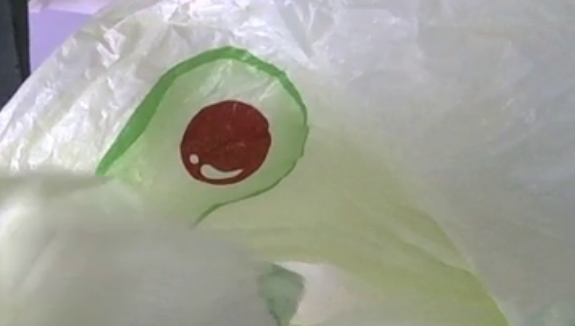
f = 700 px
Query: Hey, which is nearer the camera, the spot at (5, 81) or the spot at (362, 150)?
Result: the spot at (362, 150)
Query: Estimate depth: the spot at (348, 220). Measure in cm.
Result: 15.6 cm
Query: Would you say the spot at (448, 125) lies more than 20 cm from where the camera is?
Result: nope
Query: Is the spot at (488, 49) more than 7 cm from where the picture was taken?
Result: yep
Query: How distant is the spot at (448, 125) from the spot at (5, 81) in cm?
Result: 10.8 cm
